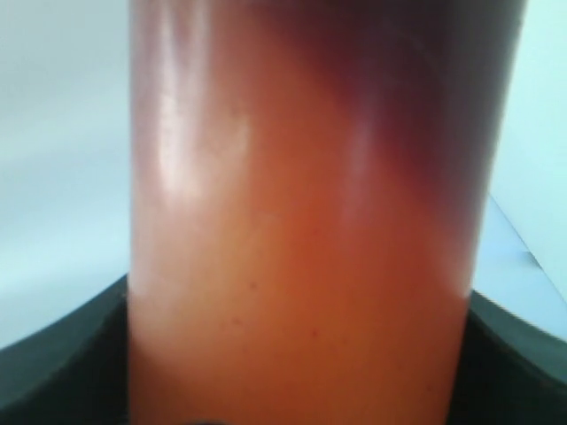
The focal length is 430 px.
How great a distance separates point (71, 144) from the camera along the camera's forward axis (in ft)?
1.440

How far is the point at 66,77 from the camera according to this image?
1.405 feet

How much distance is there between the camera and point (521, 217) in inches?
23.24

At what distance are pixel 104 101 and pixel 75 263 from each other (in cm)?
16.9

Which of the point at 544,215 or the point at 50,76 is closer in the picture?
the point at 50,76

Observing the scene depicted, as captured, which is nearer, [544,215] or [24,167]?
[24,167]

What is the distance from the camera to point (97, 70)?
436 millimetres

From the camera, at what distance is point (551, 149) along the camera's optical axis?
436 mm

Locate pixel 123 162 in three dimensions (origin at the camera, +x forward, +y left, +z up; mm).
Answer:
(456, 165, 32)

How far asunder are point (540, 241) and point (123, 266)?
1.761ft

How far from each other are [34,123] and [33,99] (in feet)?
0.074

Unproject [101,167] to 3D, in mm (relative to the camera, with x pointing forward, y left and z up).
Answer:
(449, 185, 26)

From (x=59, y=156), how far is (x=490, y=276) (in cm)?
56.9

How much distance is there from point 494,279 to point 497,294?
23mm

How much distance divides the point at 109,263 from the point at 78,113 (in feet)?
0.513

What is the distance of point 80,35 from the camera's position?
1.398ft

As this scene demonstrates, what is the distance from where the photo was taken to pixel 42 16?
1.346ft

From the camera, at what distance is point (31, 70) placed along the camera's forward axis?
0.417 meters

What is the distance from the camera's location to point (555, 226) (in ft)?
1.774

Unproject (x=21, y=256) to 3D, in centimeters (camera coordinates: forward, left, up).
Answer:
(44.0, 26.0, -6.3)

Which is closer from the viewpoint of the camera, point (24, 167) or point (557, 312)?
point (24, 167)
